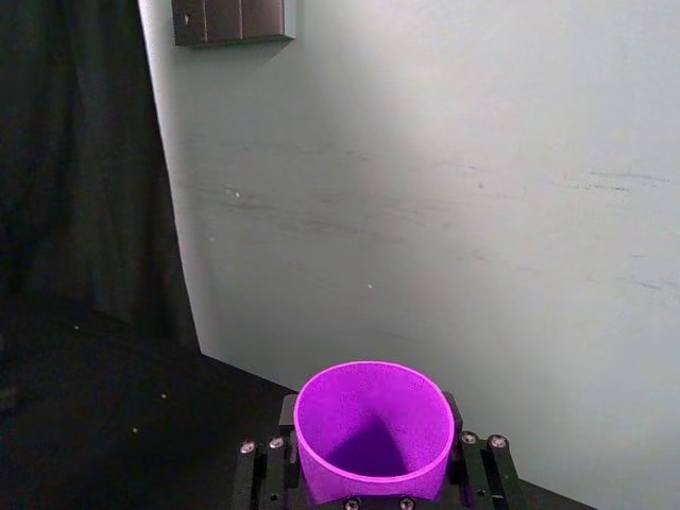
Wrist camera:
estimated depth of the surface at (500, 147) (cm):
62.4
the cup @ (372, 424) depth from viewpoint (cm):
16.4
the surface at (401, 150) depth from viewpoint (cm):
69.8
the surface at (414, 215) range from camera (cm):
71.6
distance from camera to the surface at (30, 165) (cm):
78.0
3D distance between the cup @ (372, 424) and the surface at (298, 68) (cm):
71.9
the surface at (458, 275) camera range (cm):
70.7
